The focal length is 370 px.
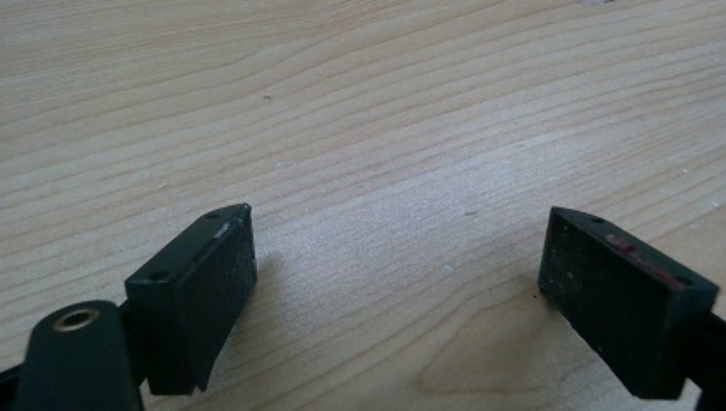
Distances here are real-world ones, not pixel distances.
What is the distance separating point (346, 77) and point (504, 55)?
6.4cm

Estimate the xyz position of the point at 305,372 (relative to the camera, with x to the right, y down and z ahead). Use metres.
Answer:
(-0.015, 0.043, 0.096)

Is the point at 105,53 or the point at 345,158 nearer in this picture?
the point at 345,158

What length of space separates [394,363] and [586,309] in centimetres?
4.8

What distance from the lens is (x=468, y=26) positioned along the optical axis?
15.6 cm

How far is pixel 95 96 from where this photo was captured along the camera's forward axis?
0.447 ft

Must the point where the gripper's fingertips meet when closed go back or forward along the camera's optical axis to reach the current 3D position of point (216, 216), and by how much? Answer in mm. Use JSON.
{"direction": "back", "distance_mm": 30}

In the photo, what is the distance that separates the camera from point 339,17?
6.19 inches

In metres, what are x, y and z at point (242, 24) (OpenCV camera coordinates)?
(-0.051, -0.076, 0.155)

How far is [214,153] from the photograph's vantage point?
4.96 inches

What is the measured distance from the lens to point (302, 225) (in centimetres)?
11.5

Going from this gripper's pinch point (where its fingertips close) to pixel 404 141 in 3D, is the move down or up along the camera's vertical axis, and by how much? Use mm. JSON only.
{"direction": "up", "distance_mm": 30}

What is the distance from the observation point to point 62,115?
132mm

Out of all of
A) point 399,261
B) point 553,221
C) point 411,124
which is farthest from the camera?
point 411,124

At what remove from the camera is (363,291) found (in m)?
0.106

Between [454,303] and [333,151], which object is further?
[333,151]

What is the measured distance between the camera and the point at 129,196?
0.388ft

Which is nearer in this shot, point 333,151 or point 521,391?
point 521,391

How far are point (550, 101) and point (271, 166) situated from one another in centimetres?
10.5

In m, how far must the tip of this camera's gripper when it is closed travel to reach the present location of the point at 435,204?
0.016

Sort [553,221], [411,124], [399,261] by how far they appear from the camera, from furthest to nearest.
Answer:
[411,124], [399,261], [553,221]

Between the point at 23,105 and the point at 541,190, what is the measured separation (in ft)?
0.607

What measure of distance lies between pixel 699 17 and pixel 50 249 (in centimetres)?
26.2

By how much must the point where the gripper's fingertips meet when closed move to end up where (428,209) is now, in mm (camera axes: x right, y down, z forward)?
(11, -6, 5)

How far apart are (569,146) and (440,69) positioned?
0.181 feet

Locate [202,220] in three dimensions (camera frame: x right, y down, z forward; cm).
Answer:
(-3.6, 0.3, 8.2)

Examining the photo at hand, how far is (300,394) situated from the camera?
94 mm
